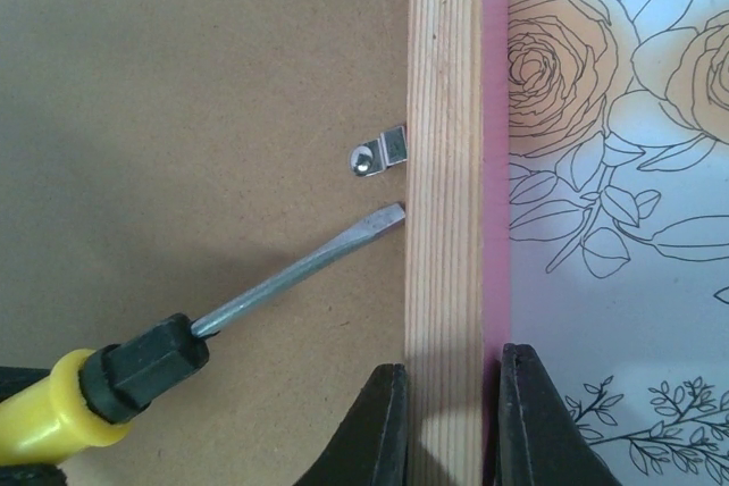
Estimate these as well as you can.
The gap from the gripper tips to the screwdriver is around 7 centimeters.
The gripper's vertical error to the metal clip, expressed in its own frame, is 4 centimeters up.
For the fingertips to be even with the metal clip, the arm must advance 3 centimeters.
In the left-right direction, the metal clip is displaced from the claw by 1 centimeter left.
